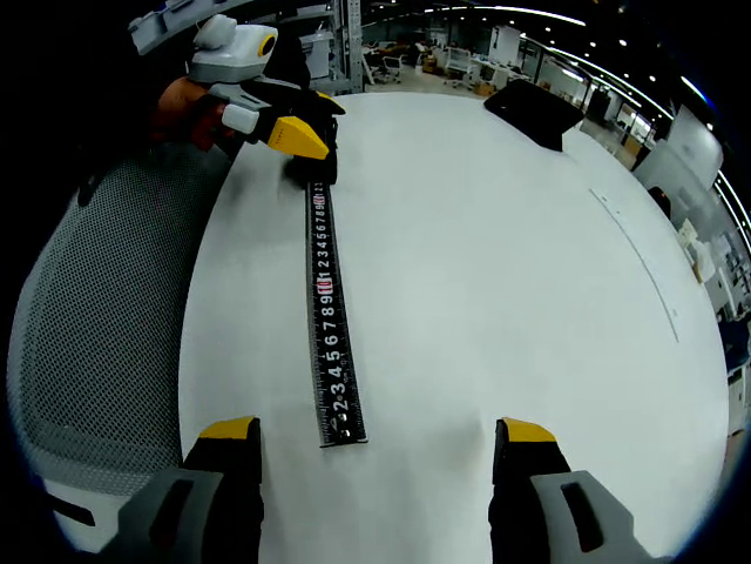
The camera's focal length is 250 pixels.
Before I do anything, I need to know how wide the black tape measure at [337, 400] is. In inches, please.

0.9

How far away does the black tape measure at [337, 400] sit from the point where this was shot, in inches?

5.2

